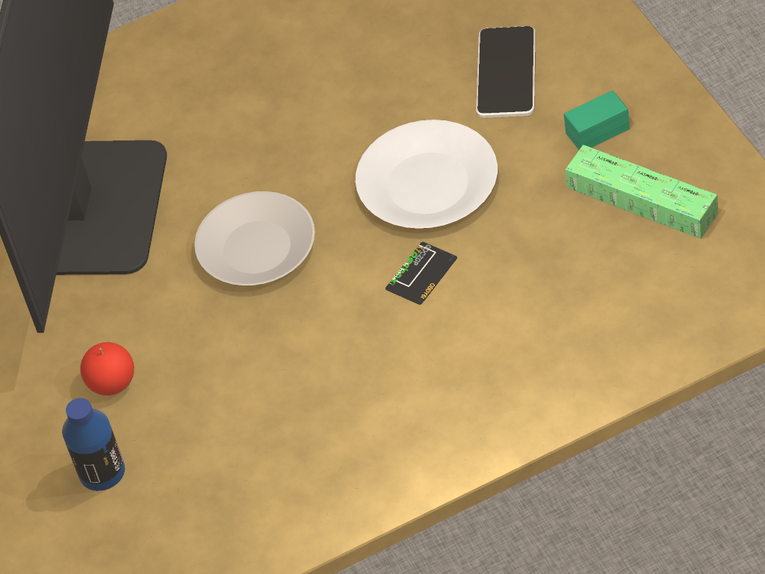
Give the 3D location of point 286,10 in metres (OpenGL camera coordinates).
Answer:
(-0.131, 0.377, -3.492)

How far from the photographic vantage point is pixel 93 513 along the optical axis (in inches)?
118.63

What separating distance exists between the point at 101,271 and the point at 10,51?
0.392 metres

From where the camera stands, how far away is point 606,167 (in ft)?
10.489

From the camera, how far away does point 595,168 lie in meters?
3.198

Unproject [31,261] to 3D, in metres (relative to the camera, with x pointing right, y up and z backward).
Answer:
(-0.413, 0.029, -3.016)

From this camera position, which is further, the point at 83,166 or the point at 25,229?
the point at 83,166

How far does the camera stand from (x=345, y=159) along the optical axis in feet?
10.858

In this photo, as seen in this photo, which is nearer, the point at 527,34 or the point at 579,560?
the point at 527,34

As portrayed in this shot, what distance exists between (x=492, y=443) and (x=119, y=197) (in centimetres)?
63.1

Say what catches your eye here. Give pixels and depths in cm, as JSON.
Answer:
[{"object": "block", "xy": [597, 120], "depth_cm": 324.1}, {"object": "monitor", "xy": [51, 162], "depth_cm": 310.6}]

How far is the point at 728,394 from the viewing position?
3.890 metres

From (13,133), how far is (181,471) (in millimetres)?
446

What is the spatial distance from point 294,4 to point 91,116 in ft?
1.056

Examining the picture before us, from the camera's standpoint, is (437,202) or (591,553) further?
(591,553)

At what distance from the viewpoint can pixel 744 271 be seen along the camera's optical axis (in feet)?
10.219

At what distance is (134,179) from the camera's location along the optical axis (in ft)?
10.894

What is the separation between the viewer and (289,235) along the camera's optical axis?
10.617 ft
